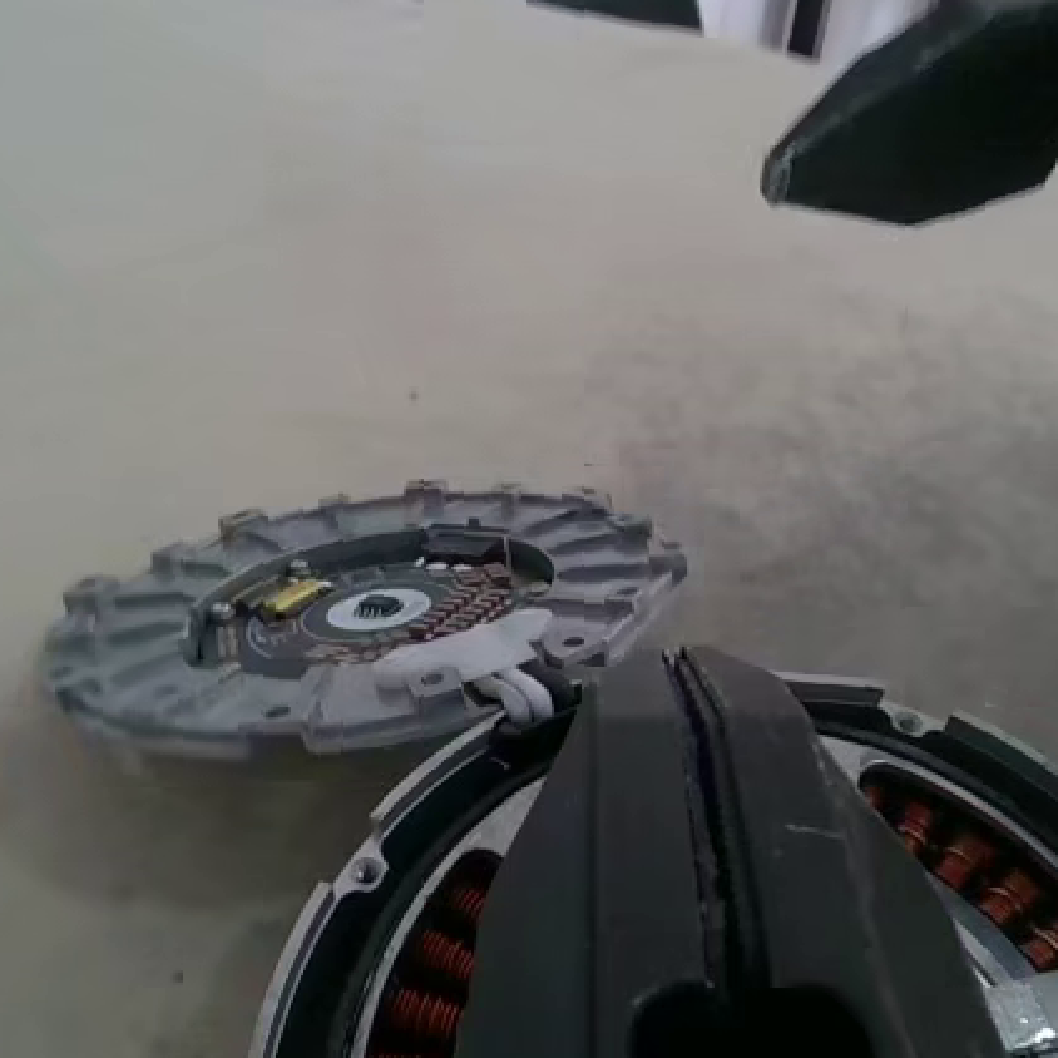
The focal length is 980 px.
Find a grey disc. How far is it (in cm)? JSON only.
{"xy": [241, 648], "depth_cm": 13.2}
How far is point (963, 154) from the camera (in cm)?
12.6
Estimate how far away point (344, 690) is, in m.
0.117
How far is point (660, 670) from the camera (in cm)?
10.0
